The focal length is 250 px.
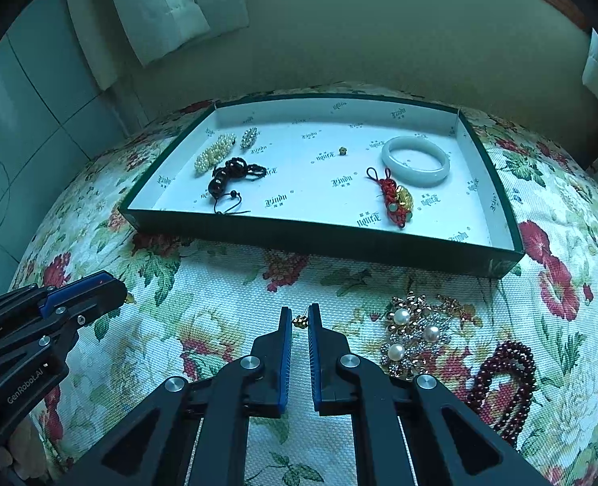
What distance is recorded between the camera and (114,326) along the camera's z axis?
155mm

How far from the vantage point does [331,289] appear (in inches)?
6.01

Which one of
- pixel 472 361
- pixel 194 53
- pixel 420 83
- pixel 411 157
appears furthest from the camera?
pixel 194 53

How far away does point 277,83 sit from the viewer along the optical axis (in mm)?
467

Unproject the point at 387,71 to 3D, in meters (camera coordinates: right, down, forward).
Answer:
(0.182, -0.359, 0.397)

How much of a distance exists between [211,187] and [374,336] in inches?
7.15

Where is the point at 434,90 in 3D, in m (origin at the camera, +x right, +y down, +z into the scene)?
(0.288, -0.331, 0.392)

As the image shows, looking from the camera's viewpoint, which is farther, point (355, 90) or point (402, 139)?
point (355, 90)

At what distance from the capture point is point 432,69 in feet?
1.175

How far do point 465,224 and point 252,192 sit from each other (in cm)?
18.4

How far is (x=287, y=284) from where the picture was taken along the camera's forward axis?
0.159 meters

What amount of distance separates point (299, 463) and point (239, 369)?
0.080 metres

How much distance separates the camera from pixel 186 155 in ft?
0.897

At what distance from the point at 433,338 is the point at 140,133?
2.205 feet

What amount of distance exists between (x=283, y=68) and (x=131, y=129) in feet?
1.814

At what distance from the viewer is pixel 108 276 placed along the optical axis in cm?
12.7

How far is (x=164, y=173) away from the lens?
0.799ft

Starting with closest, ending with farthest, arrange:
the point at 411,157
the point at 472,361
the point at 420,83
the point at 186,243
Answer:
the point at 472,361 → the point at 186,243 → the point at 411,157 → the point at 420,83

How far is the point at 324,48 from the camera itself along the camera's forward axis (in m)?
0.390

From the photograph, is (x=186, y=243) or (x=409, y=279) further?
(x=186, y=243)

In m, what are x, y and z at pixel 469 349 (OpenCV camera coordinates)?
(0.104, 0.064, 0.113)

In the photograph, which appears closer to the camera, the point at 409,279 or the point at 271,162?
the point at 409,279

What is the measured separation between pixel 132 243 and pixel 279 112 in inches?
9.39
